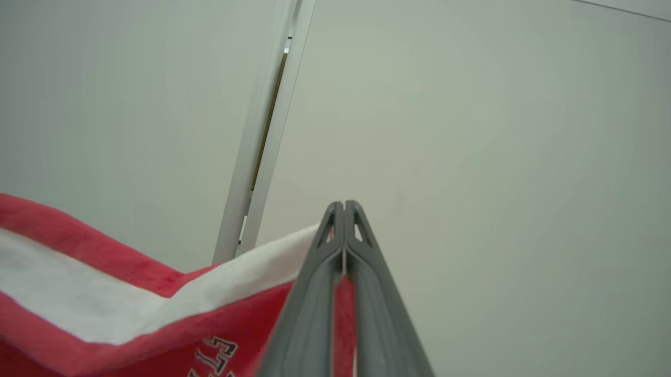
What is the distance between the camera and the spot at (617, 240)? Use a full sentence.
The spot at (617, 240) sits 44.7 cm from the camera.
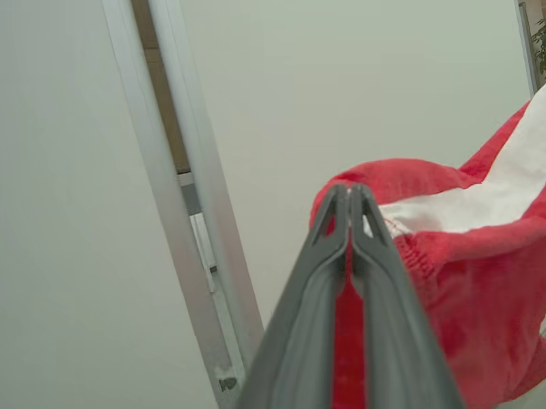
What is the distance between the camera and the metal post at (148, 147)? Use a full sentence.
The metal post at (148, 147) sits 44.3 cm from the camera.
